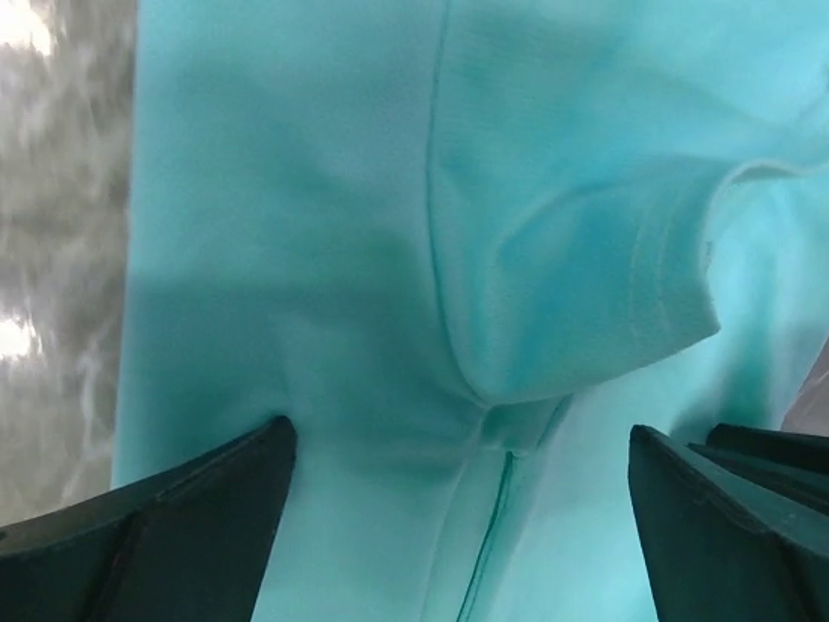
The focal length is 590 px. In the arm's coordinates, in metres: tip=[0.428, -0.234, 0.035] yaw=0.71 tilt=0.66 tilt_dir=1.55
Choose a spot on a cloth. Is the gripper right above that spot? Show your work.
Cloth: pixel (474, 237)
Going straight down, the gripper lands at: (437, 414)
Error right in the picture: about 0.012 m
Error up in the picture: about 0.046 m
Picture right, in the arm's axes = (cos(yaw), sin(yaw)) = (cos(0.71), sin(0.71)) = (0.758, 0.652)
Picture up, in the arm's axes = (-sin(yaw), cos(yaw)) = (-0.652, 0.758)
Move = error right * picture right + error up * picture up = 0.012 * (0.758, 0.652) + 0.046 * (-0.652, 0.758) = (-0.021, 0.043) m
New position = tip + move = (0.428, -0.234) + (-0.021, 0.043) = (0.407, -0.191) m
Length of the move = sqrt((-0.021)^2 + 0.043^2) = 0.048 m
Lined up (within 0.02 m)? 0.048 >= 0.02, so no
